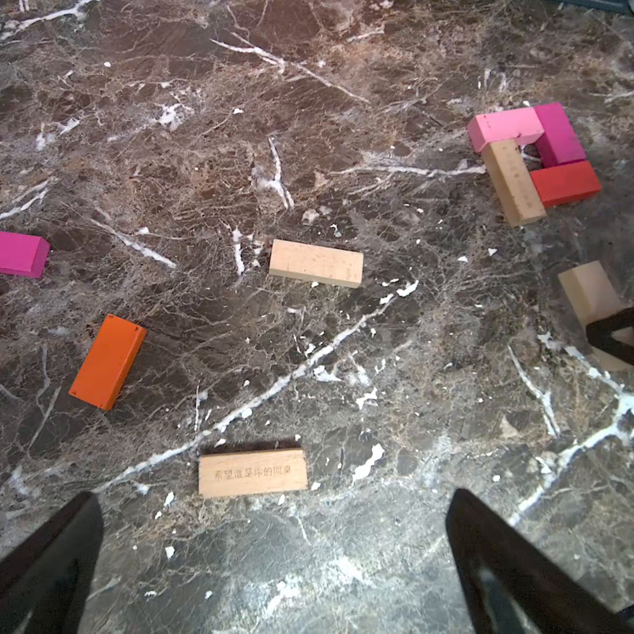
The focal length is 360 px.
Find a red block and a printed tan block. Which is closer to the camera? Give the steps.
Red block: pixel (566, 183), depth: about 31.7 cm
Printed tan block: pixel (251, 474), depth: about 24.6 cm
Depths: 24.6 < 31.7
Closer: printed tan block
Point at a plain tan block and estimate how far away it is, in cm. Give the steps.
Pixel: (315, 262)
Endpoints: (270, 256), (362, 271)
Apparent size = sqrt((362 - 270)^2 + (271 - 256)^2) = 93 px
Physical size: about 7.5 cm
Depth = focal length * physical size / apparent size = 360 * 7.5 / 93 = 29.0 cm
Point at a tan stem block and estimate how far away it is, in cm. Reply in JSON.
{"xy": [513, 180], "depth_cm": 31.6}
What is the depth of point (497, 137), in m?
0.327
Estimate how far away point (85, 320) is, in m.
0.282
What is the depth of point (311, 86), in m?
0.351
